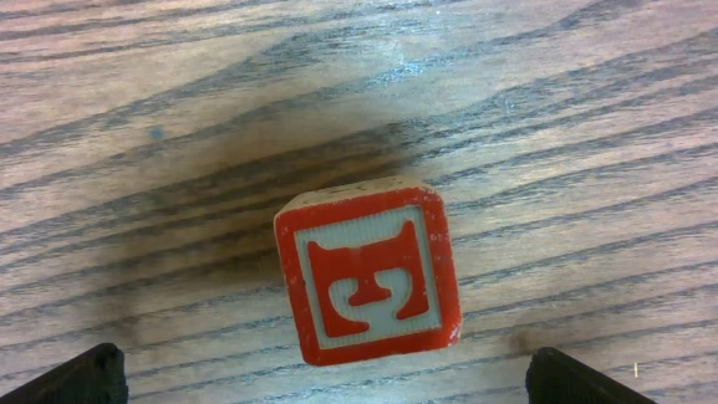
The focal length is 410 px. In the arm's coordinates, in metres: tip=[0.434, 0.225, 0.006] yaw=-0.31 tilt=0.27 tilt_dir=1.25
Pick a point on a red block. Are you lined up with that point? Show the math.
Red block: pixel (368, 274)
Where the gripper would land: (335, 345)
Error right in the picture ≈ 0.006 m
Error up in the picture ≈ 0.028 m
Picture right, in the arm's axes = (cos(yaw), sin(yaw)) = (cos(-0.31), sin(-0.31)) = (0.952, -0.305)
Picture up, in the arm's axes = (-sin(yaw), cos(yaw)) = (0.305, 0.952)
Move = error right · picture right + error up · picture up = 0.006 · (0.952, -0.305) + 0.028 · (0.305, 0.952) = (0.014, 0.025) m
Target = tip + move = (0.434, 0.225) + (0.014, 0.025) = (0.448, 0.250) m
Length of the move = √(0.014² + 0.025²) = 0.029 m
Lined up (within 0.02 m)? 0.029 ≥ 0.02, so no
